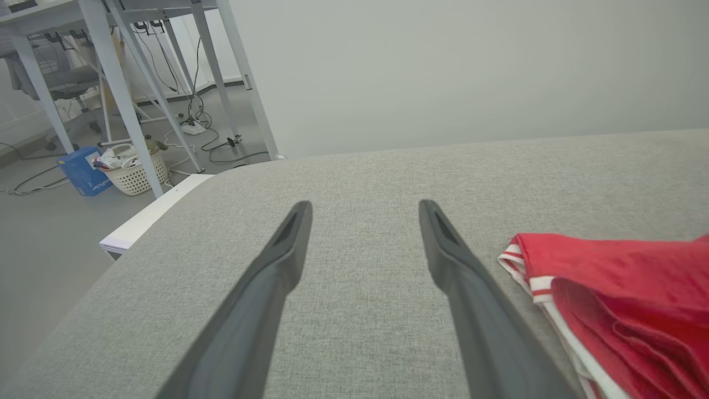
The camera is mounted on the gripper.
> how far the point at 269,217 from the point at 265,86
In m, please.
Just about 0.433 m.
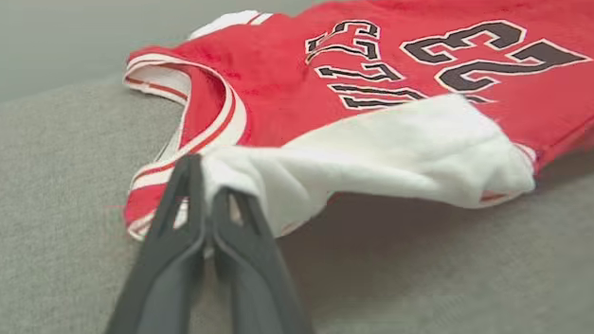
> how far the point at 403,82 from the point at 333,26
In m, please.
Just about 0.096 m.
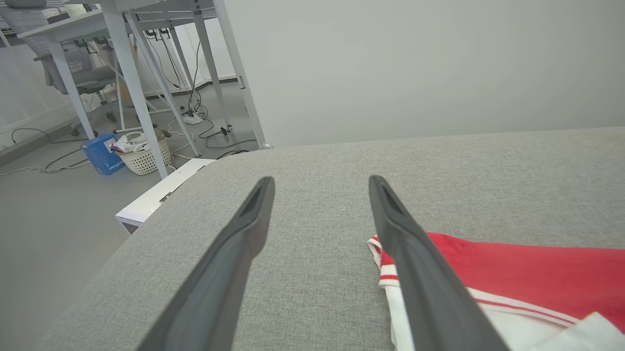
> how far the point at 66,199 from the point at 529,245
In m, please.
Just about 1.912 m.
